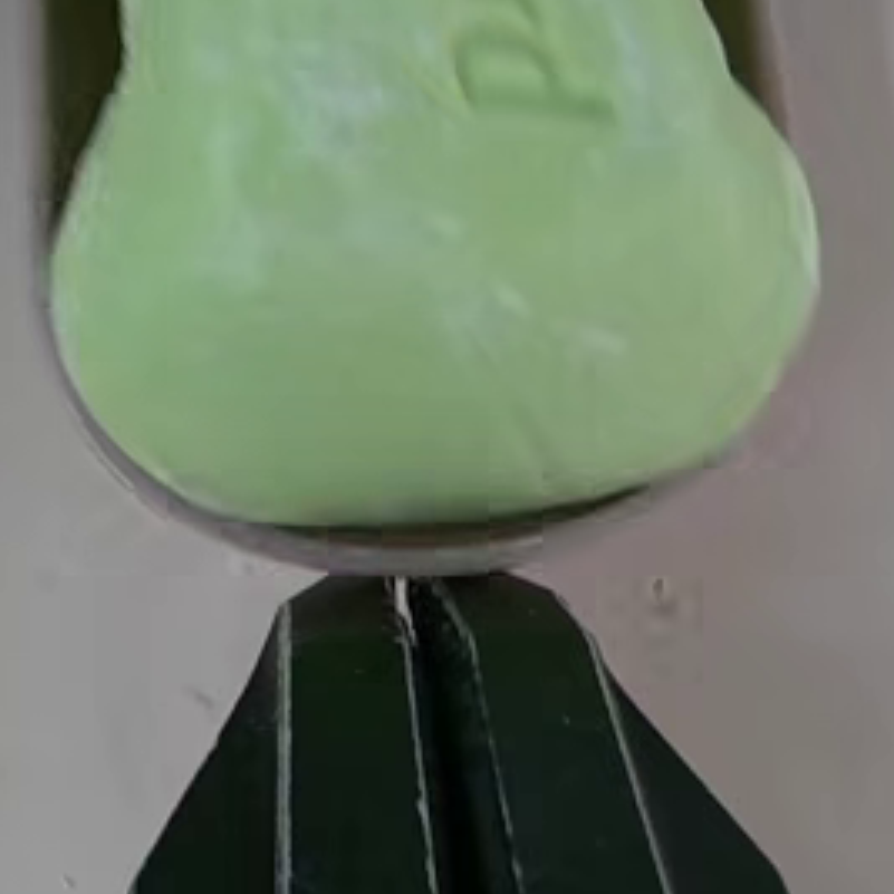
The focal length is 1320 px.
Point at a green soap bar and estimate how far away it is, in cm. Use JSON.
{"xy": [443, 236], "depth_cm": 7.8}
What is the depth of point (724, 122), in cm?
8.3
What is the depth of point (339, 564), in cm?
8.5
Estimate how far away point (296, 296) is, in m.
0.078
